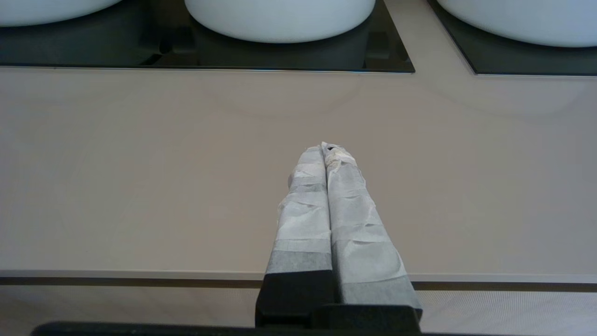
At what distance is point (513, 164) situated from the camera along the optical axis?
293mm

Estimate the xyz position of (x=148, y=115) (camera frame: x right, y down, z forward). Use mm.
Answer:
(-168, -59, 330)

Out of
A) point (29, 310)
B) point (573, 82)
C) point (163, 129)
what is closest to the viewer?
point (29, 310)

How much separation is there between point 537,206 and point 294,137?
0.233 m

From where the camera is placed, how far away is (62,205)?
257 mm

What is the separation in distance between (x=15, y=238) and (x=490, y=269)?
37.5cm

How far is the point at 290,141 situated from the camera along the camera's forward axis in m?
0.308

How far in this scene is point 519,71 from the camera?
0.391 m

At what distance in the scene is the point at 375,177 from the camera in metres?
0.281

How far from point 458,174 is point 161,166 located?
284mm

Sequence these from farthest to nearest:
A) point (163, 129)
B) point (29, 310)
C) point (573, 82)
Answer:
point (573, 82)
point (163, 129)
point (29, 310)

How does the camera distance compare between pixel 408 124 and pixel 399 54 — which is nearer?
pixel 408 124

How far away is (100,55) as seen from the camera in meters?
0.402

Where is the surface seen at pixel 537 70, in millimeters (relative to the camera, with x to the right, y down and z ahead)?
(315, -131, 393)

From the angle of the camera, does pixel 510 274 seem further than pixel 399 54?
No

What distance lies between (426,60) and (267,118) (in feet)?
0.788

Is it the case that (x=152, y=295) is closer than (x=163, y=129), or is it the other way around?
(x=152, y=295)

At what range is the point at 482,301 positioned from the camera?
22.2cm

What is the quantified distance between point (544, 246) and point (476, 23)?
0.353 m

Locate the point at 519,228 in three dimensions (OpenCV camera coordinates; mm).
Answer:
(185, 50, 250)

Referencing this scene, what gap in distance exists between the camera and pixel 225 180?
0.907 feet

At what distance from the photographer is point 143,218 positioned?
0.250 metres

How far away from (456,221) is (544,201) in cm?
8.9
